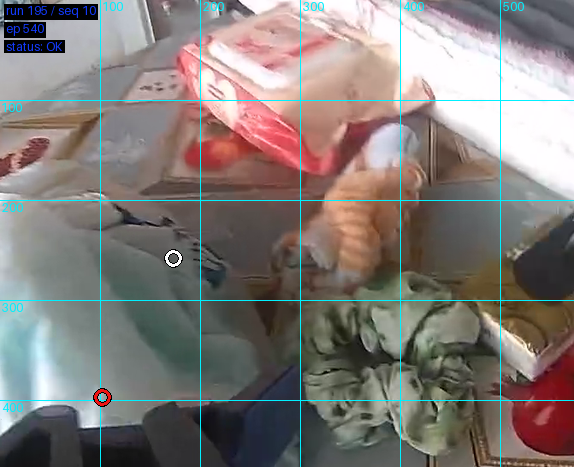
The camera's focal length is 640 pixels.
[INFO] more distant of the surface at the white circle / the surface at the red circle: surface at the white circle
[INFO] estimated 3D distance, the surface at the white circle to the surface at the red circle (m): 0.076
